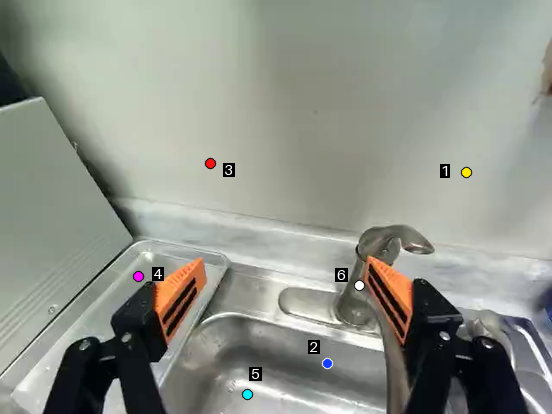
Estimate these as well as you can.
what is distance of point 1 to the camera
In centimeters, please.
27.7 centimetres

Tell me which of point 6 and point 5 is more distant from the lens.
Point 5

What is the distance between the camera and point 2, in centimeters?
37.9 centimetres

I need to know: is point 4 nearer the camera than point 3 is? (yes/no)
No

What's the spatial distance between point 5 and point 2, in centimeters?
19.8 centimetres

